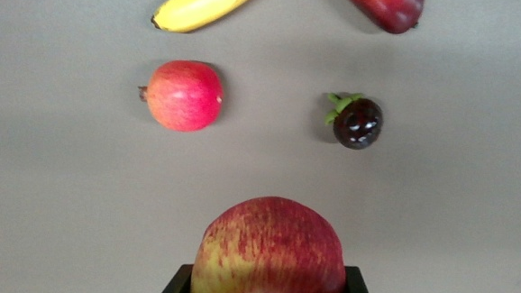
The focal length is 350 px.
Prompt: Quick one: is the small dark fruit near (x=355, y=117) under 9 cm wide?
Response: yes

